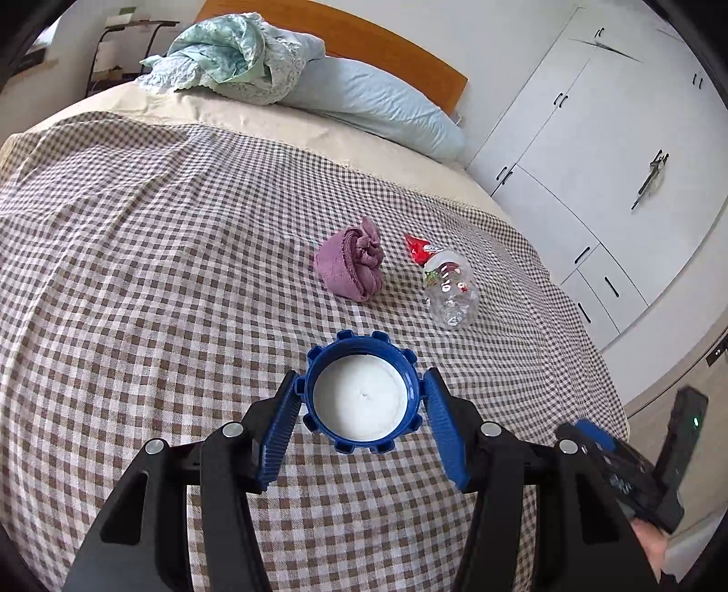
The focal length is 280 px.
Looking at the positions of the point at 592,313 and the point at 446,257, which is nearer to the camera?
the point at 446,257

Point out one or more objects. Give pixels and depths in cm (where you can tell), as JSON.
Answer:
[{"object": "balled purple cloth", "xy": [352, 266], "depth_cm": 26.3}, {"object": "blue ridged cap", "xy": [361, 391], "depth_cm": 11.9}, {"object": "red wrapper", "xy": [417, 247], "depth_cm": 40.8}, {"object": "bunched green quilt", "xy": [227, 58]}, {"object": "checked bedspread", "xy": [160, 283], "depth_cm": 17.6}, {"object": "crumpled clear plastic bottle", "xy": [452, 292]}]

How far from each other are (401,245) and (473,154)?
1.93 meters

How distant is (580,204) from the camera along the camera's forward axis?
1074 mm

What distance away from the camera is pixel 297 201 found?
374 mm

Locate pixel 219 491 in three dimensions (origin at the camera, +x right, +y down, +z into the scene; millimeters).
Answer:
(-33, 43, 49)

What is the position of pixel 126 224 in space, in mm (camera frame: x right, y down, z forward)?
(-220, -76, 187)

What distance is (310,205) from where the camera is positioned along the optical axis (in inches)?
15.17

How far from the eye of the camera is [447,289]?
1.048 ft

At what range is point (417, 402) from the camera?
10.8 centimetres

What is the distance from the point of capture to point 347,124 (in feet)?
2.99

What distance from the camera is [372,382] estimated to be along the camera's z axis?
121mm

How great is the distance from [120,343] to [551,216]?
175.2 cm

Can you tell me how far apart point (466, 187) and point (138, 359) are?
1178mm

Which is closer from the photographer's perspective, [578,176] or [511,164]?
[578,176]

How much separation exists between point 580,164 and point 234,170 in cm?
168.2

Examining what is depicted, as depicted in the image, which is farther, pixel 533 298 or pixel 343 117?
pixel 343 117

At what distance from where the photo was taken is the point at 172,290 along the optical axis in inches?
7.02
